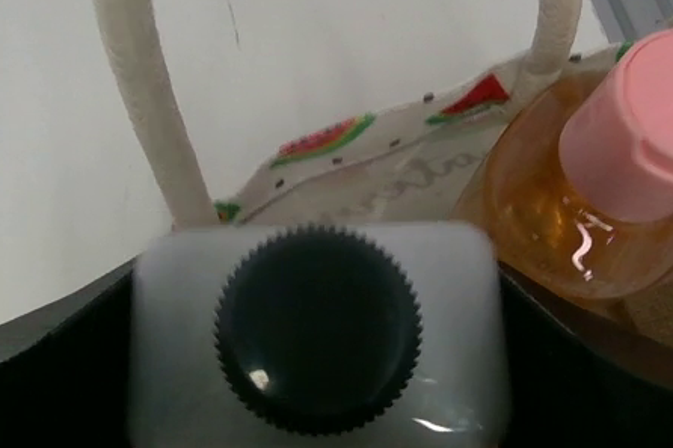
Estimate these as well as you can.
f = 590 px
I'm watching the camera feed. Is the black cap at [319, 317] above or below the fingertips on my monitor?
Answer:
Below.
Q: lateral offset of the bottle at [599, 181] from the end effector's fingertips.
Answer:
Right: 5.5 centimetres.
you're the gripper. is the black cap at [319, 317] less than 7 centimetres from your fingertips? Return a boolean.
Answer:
True
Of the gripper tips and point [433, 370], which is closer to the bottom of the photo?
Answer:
Point [433, 370].
